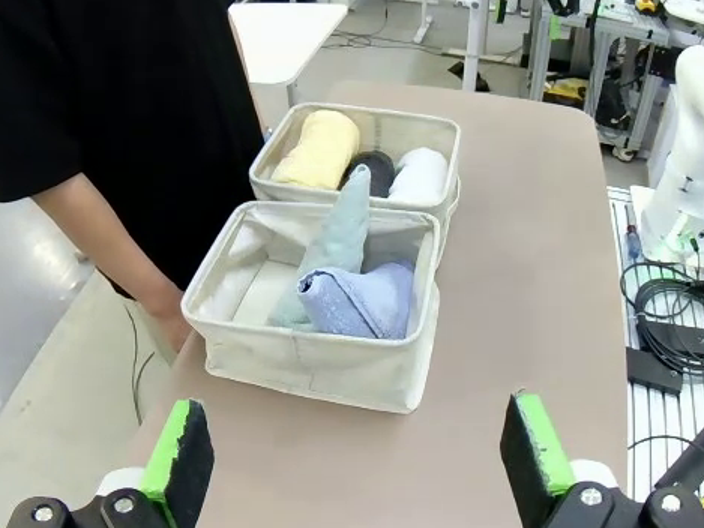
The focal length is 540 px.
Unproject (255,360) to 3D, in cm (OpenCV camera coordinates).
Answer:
(-11.3, 11.4, 62.9)

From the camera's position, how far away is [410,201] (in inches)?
29.46

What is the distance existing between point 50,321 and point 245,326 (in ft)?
5.562

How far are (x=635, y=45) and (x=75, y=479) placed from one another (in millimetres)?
2894

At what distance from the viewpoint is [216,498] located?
563mm

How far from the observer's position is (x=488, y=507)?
0.549m

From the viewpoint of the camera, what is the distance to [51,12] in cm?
49.7

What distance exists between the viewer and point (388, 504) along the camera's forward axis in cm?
55.8

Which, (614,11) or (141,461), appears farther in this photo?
(614,11)

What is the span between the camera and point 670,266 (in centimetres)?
97.3

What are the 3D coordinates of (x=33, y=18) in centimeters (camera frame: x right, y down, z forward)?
(-34.4, -26.7, 47.7)

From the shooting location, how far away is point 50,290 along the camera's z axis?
6.595 feet

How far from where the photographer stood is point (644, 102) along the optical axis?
85.02 inches

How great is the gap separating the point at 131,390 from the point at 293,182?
49.77 inches

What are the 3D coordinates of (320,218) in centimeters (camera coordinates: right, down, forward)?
(-4.2, -6.1, 72.5)

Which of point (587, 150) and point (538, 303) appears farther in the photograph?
point (587, 150)

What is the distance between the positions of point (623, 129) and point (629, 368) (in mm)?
1863

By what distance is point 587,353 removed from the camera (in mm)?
687

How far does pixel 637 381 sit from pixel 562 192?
1.167 ft

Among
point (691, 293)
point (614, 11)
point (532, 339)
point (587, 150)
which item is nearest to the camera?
point (532, 339)

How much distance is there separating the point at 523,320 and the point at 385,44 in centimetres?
323.2

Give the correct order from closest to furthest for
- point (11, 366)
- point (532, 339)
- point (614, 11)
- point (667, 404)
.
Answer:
point (532, 339), point (667, 404), point (11, 366), point (614, 11)

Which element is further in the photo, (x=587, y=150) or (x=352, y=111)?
(x=587, y=150)
